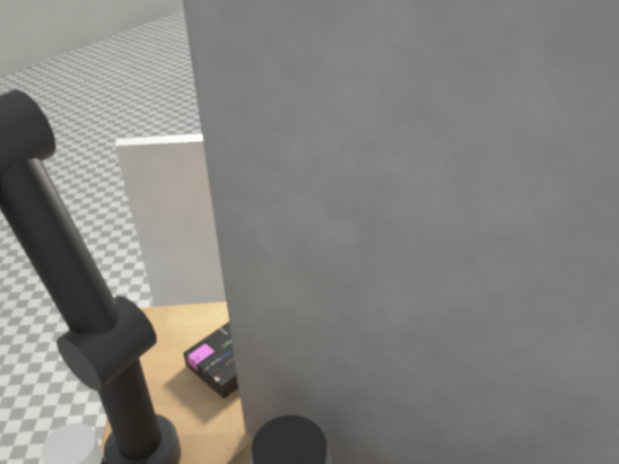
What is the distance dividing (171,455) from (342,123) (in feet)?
1.39

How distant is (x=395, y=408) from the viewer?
553 millimetres

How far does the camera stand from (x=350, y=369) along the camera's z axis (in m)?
0.55

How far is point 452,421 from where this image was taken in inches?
20.96

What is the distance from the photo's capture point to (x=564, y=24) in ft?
1.04

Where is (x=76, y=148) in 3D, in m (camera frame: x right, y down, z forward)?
(-1.065, -0.381, 2.733)

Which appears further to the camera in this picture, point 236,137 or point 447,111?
point 236,137

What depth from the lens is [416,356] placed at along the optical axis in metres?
0.50

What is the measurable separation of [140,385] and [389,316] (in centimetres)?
25.9

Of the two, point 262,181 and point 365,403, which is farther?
point 365,403

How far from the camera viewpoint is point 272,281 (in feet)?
1.72

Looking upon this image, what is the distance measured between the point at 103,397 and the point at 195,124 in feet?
8.02

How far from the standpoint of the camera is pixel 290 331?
21.72 inches

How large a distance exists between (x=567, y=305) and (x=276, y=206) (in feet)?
0.73

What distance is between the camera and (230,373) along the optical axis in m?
0.73

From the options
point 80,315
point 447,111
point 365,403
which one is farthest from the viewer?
point 365,403

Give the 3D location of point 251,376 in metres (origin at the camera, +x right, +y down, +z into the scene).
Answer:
(-0.060, 0.149, 0.619)

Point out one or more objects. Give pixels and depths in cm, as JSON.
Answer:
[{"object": "jar", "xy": [290, 463], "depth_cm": 51.0}]
